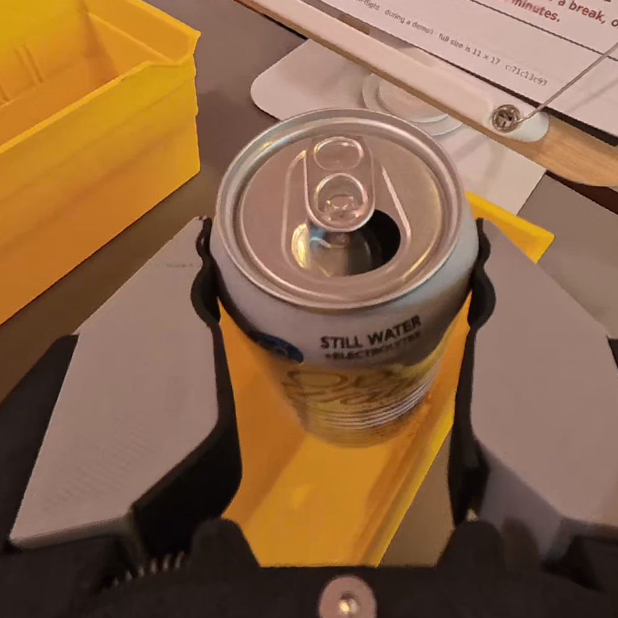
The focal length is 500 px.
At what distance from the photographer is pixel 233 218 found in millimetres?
110

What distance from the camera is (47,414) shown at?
0.259 ft

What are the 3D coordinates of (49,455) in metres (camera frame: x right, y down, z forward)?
(-0.035, 0.020, 0.073)

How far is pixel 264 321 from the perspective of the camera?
0.11m

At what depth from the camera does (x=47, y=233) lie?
0.862ft

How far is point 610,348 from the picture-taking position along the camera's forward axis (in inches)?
3.35

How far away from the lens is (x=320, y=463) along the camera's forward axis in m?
0.25

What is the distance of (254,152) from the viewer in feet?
0.38

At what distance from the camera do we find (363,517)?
23.7 cm

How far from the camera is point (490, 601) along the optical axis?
0.05 metres
